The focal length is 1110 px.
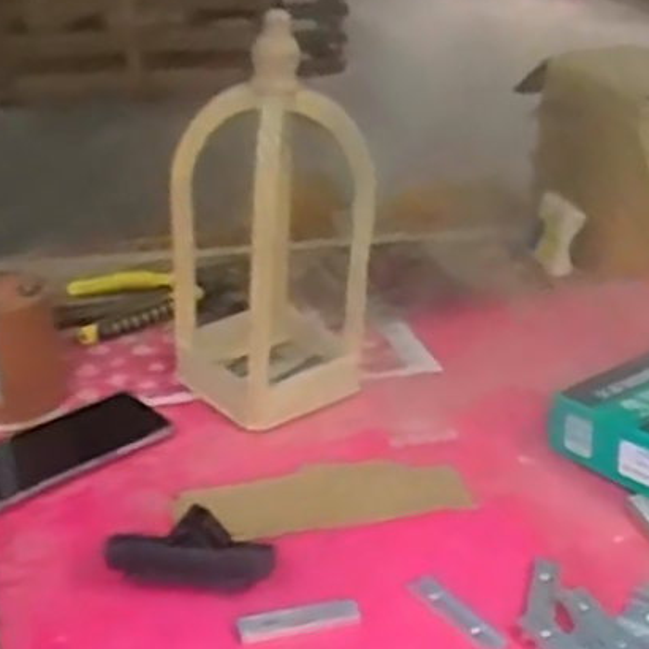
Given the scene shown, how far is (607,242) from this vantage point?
1116 millimetres

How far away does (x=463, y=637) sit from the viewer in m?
0.690

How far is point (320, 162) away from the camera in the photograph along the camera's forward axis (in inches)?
59.91

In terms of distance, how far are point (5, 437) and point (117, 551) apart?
0.568 feet

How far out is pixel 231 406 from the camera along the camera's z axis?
87.9cm

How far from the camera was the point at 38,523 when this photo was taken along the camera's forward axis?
2.516ft

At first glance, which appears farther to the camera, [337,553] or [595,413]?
[595,413]

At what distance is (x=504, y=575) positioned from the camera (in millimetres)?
738

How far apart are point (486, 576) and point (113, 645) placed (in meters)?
0.246

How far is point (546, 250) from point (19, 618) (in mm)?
696

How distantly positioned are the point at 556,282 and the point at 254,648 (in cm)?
61.1

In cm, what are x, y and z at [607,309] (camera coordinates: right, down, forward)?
(27.6, -1.5, 108.3)

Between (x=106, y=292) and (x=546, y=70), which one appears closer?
(x=106, y=292)

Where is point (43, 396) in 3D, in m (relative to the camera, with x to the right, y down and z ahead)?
(-0.224, 0.058, 0.884)

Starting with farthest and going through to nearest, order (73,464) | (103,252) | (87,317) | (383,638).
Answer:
(103,252), (87,317), (73,464), (383,638)

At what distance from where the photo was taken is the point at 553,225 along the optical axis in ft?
3.832

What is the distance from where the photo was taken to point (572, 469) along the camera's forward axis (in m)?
0.839

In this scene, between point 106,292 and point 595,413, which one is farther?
point 106,292

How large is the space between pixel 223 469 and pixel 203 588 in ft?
0.428

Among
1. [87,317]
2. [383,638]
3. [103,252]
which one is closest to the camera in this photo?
[383,638]

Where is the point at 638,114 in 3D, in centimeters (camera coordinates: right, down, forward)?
(30.3, -20.2, 107.3)

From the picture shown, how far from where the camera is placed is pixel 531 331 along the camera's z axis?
3.379 feet

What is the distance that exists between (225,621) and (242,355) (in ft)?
0.915
